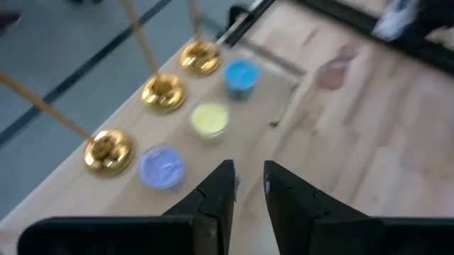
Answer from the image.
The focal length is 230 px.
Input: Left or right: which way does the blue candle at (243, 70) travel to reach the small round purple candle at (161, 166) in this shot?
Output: Left.
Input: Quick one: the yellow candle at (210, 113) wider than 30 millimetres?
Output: Yes.
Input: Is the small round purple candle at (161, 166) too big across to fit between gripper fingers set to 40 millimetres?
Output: Yes.
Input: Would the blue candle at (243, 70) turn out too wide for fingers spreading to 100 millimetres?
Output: No.
